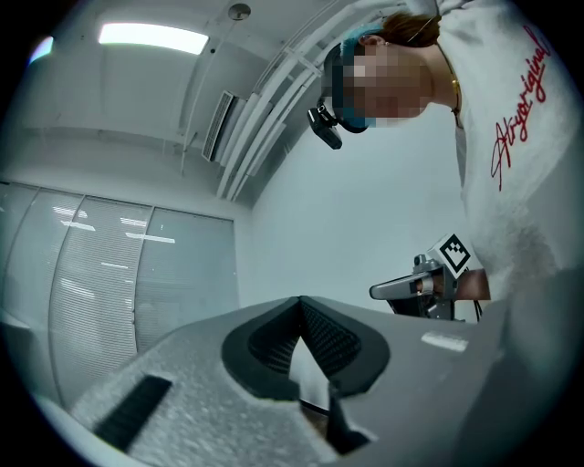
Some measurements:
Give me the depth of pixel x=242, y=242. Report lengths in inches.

~76.6 in

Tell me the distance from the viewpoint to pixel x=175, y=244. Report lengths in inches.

~53.8 in

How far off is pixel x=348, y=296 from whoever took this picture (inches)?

~31.4 in

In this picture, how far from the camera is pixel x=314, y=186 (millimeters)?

~1192 mm

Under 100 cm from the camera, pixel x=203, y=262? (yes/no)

No

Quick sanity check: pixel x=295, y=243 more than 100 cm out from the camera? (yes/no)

Yes

